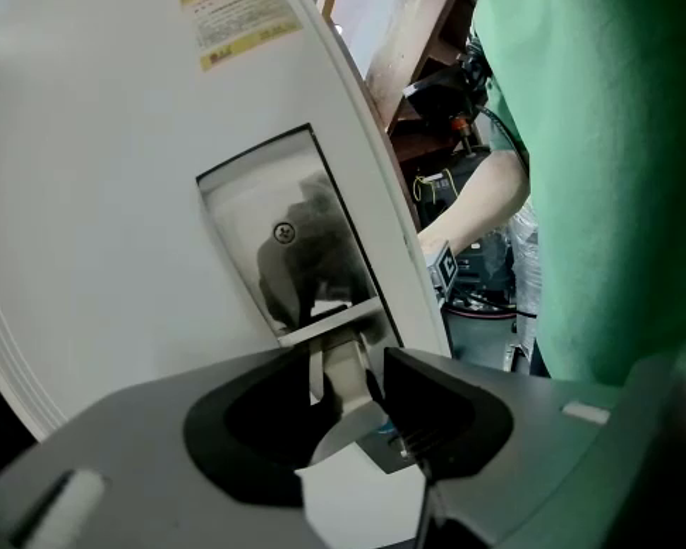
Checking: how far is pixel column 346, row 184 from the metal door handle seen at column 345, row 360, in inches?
I get 3 inches.

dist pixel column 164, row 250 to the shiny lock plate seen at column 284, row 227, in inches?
Just about 2 inches.

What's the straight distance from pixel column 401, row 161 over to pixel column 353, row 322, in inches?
Best guess: 48 inches.

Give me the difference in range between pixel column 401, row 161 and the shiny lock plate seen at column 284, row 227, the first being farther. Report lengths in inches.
by 39 inches

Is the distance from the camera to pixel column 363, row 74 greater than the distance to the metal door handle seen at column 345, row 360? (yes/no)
yes

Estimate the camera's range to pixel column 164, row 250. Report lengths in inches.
It's about 3 inches away.

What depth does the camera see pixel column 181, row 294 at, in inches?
Depth: 3 inches.

